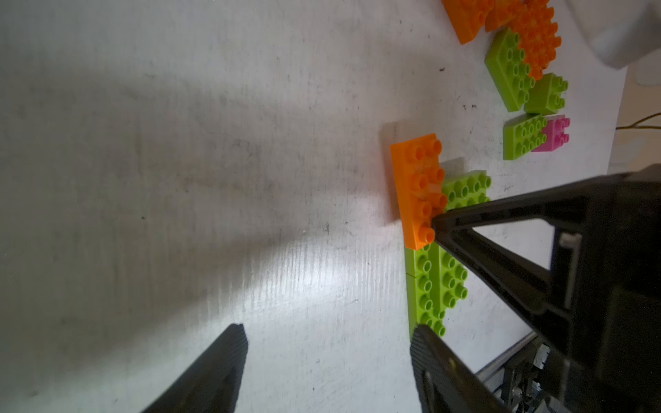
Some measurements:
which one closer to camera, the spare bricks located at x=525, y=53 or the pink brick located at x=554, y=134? The spare bricks.
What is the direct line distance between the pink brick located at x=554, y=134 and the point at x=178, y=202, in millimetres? Approximately 346 mm.
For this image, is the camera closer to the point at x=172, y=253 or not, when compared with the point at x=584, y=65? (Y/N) Y.
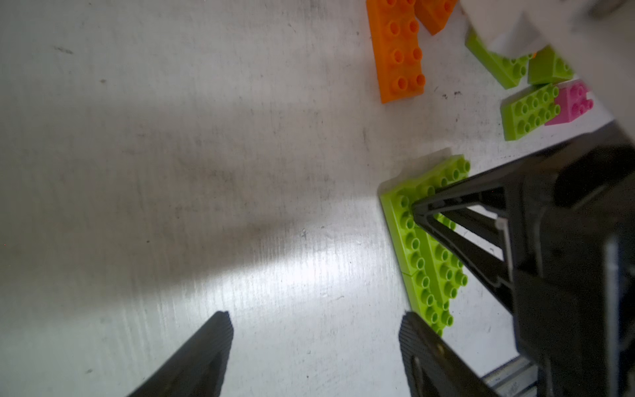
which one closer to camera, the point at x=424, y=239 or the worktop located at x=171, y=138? The worktop located at x=171, y=138.
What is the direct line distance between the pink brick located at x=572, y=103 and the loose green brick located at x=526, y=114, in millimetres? Approximately 62 mm.
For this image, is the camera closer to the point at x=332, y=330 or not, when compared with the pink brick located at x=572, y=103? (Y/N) Y.
